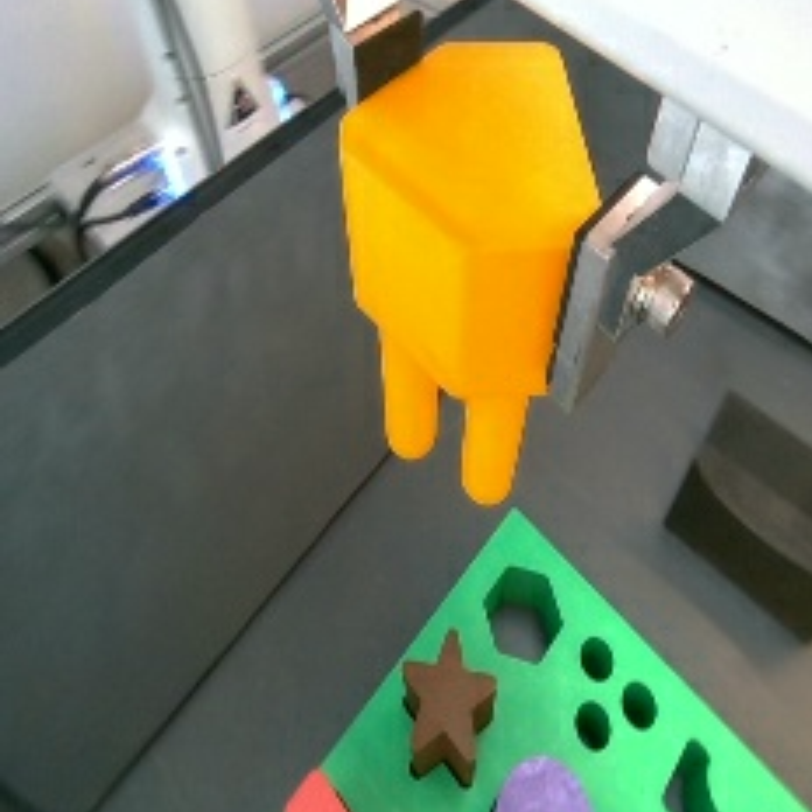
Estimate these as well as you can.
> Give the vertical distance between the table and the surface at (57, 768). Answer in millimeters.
30 mm.
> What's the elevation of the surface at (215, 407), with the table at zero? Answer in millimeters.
93 mm.
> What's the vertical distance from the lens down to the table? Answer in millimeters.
417 mm.
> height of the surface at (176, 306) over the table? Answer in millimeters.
139 mm.
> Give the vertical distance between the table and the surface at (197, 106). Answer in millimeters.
135 mm.
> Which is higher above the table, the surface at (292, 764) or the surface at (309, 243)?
The surface at (309, 243).
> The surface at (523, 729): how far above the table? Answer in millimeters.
51 mm.
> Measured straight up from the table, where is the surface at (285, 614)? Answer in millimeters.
0 mm.
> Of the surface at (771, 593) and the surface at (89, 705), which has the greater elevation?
The surface at (89, 705).
